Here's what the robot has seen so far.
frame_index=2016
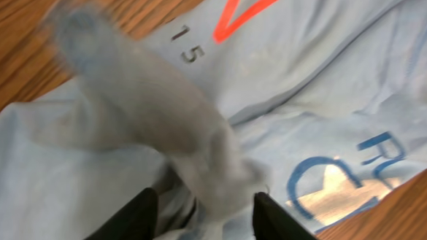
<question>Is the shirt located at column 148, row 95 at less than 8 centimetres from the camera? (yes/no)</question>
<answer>no</answer>
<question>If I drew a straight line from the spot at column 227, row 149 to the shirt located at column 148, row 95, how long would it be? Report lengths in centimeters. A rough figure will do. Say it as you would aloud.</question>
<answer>six centimetres</answer>
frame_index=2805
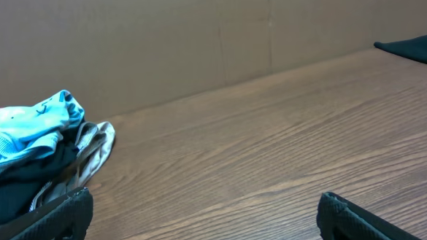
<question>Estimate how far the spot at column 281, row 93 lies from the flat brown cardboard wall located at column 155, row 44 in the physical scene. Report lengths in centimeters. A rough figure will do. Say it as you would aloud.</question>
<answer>thirty-two centimetres</answer>
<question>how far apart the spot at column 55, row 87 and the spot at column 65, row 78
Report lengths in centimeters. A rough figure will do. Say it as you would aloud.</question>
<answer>three centimetres</answer>
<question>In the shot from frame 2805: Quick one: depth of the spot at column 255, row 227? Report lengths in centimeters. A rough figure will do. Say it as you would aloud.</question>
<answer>twenty-eight centimetres</answer>
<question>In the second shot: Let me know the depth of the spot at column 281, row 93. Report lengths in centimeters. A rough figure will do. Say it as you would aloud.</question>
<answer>fifty-seven centimetres</answer>
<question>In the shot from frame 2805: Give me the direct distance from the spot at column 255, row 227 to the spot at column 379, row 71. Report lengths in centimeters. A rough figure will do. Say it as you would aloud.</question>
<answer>fifty-five centimetres</answer>
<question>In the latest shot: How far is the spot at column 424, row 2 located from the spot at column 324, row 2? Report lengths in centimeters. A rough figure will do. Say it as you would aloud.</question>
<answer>thirty-eight centimetres</answer>
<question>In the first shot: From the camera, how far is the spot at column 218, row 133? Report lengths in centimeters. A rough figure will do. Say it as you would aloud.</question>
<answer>sixteen centimetres</answer>
